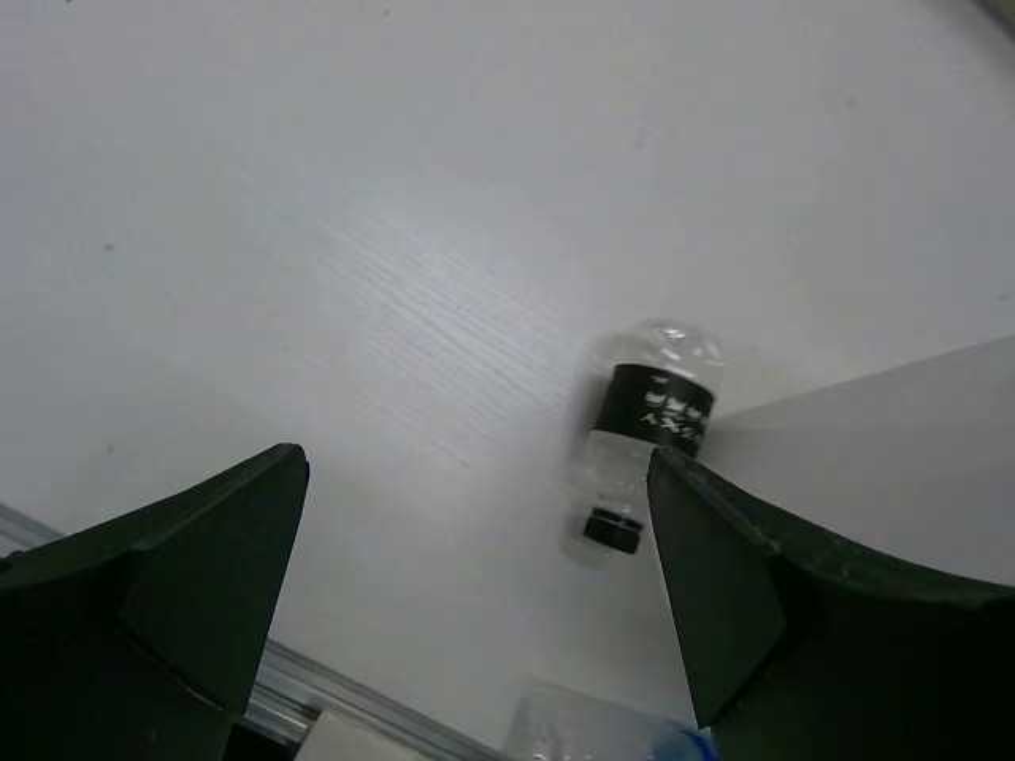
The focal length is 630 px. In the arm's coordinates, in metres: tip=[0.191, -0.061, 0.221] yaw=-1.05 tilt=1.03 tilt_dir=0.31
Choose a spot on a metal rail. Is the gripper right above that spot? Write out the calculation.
Metal rail: at (365, 699)
Spot straight below the gripper: (362, 454)
Gap right in the picture ≈ 0.005 m
Gap up in the picture ≈ -0.134 m
Picture right, in the arm's axes = (cos(yaw), sin(yaw)) = (cos(-1.05), sin(-1.05)) = (0.498, -0.867)
Picture up, in the arm's axes = (-sin(yaw), cos(yaw)) = (0.867, 0.498)
Move = gap right * picture right + gap up * picture up = 0.005 * (0.498, -0.867) + (-0.134) * (0.867, 0.498) = (-0.114, -0.071) m
Target = tip + move = (0.191, -0.061) + (-0.114, -0.071) = (0.077, -0.132) m
Distance to move = sqrt((-0.114)^2 + (-0.071)^2) = 0.134 m
Lined up (within 0.02 m)? 0.134 >= 0.02, so no
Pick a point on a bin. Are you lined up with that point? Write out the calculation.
Bin: at (595, 733)
Spot straight below the gripper: (362, 454)
Gap right in the picture ≈ 0.139 m
Gap up in the picture ≈ -0.165 m
Picture right, in the arm's axes = (cos(yaw), sin(yaw)) = (cos(-1.05), sin(-1.05)) = (0.498, -0.867)
Picture up, in the arm's axes = (-sin(yaw), cos(yaw)) = (0.867, 0.498)
Move = gap right * picture right + gap up * picture up = 0.139 * (0.498, -0.867) + (-0.165) * (0.867, 0.498) = (-0.074, -0.203) m
Target = tip + move = (0.191, -0.061) + (-0.074, -0.203) = (0.117, -0.264) m
Distance to move = sqrt((-0.074)^2 + (-0.203)^2) = 0.216 m
Lined up (within 0.02 m)? 0.216 >= 0.02, so no
